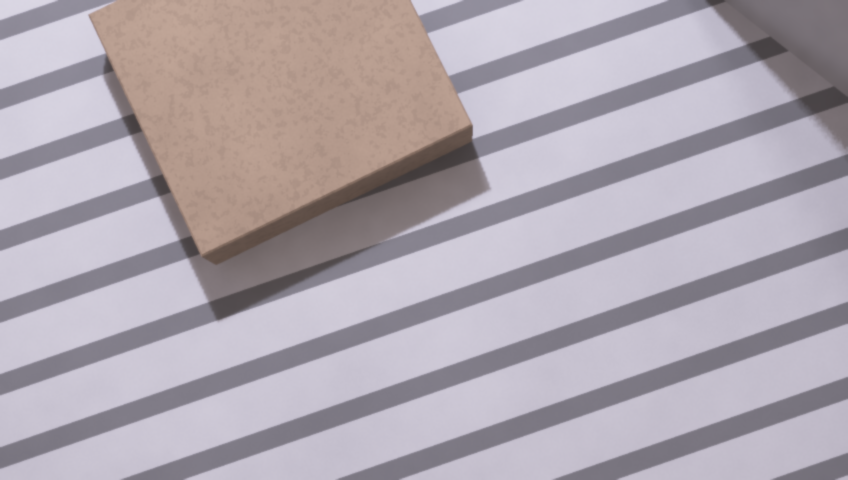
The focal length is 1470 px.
| the box at column 279, row 105 to the surface at column 259, row 88 dist | 1.1 centimeters |
| the surface at column 213, row 262 to the surface at column 622, row 273 straight line | 17.5 centimeters |
| camera depth of the box at column 279, row 105 | 60.4 centimeters |
| viewer distance to the surface at column 622, row 273 | 63.0 centimeters |
| the surface at column 143, row 383–the surface at column 39, row 48 distance | 15.5 centimeters |
